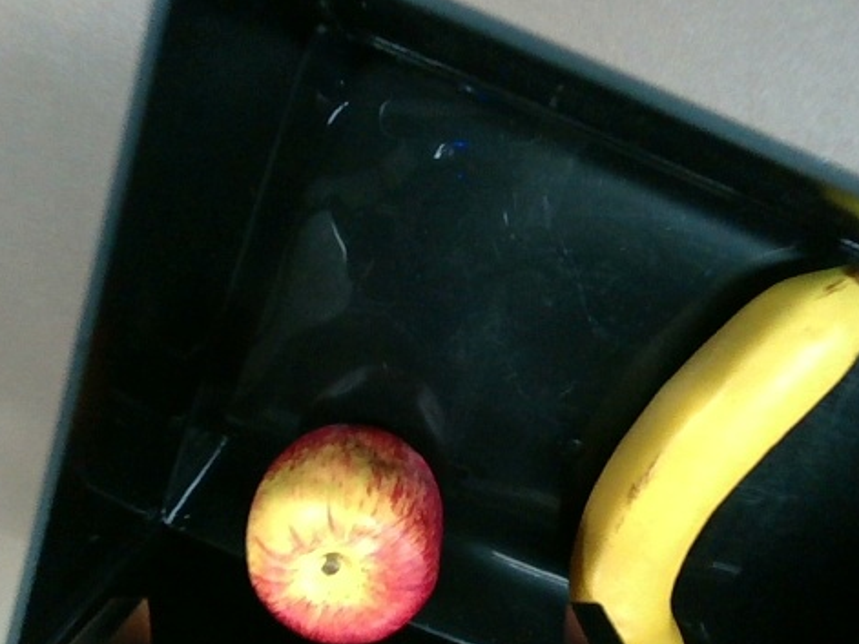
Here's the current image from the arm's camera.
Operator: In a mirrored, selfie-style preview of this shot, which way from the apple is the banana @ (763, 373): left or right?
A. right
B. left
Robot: B
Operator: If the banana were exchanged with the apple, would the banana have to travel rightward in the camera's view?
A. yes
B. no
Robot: B
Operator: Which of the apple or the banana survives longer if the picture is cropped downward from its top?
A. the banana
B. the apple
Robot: B
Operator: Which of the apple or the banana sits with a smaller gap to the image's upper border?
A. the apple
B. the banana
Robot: B
